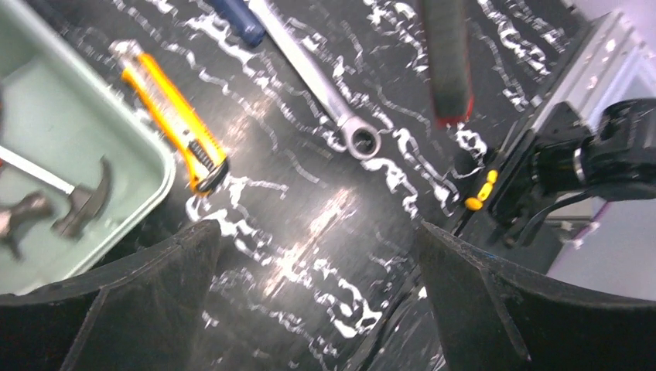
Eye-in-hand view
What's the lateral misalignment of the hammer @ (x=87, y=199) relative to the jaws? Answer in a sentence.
To line the gripper up with the hammer @ (x=87, y=199), it needs to move 7.0 in to the left.
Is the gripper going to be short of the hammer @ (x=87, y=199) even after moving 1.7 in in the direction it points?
Yep.
